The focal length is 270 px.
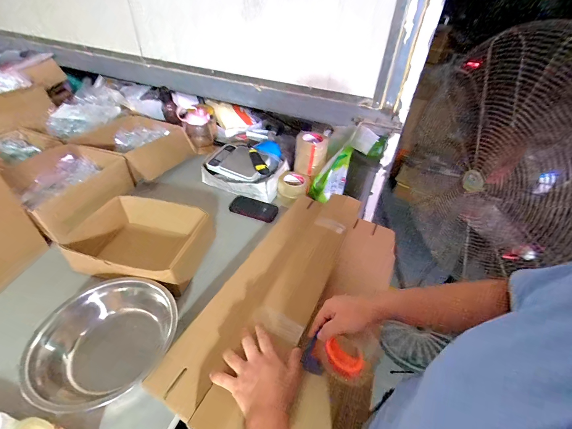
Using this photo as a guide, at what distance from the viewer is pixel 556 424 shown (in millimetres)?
183

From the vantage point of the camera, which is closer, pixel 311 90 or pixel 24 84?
pixel 311 90

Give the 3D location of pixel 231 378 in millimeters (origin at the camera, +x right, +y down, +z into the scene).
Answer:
(-86, 259, 425)

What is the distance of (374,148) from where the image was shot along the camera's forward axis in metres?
0.90

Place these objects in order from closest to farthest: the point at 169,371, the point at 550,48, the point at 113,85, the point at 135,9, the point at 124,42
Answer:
the point at 169,371 → the point at 550,48 → the point at 135,9 → the point at 124,42 → the point at 113,85

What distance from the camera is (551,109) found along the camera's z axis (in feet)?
2.17

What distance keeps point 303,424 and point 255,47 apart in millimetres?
1316

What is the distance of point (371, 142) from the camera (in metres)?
0.90

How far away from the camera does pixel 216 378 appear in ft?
1.41

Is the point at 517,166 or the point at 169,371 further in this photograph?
the point at 517,166

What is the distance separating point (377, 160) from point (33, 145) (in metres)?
1.32

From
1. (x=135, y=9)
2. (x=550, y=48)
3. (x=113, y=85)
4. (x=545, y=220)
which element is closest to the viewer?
(x=550, y=48)

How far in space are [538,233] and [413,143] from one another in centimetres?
50.3

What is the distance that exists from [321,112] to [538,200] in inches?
28.09

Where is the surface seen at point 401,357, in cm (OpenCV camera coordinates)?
(17.4, 21.6, 40.5)

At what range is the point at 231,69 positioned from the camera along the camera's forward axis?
4.227ft

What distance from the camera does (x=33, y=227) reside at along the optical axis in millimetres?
700

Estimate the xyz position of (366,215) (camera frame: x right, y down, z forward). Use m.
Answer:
(0.322, 0.003, 1.067)

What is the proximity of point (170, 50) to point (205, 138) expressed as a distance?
1.382 feet

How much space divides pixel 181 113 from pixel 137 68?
0.39m

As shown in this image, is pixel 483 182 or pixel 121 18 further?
pixel 121 18

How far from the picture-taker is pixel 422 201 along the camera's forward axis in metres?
0.94

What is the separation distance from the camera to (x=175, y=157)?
4.192ft
